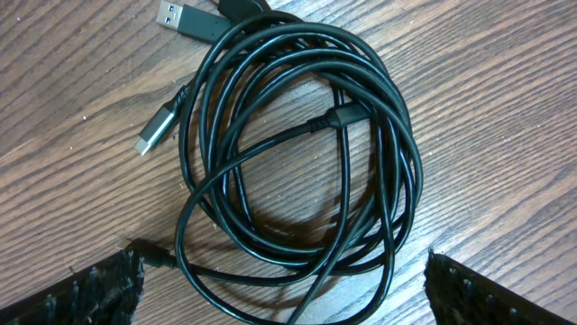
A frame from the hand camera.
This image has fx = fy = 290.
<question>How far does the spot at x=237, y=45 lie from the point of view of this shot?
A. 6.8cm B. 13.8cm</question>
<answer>B</answer>
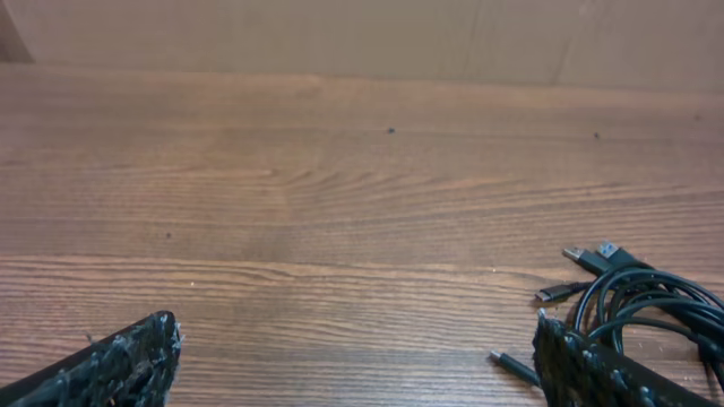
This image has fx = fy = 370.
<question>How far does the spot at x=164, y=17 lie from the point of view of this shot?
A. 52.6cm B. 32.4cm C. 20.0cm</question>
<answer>A</answer>
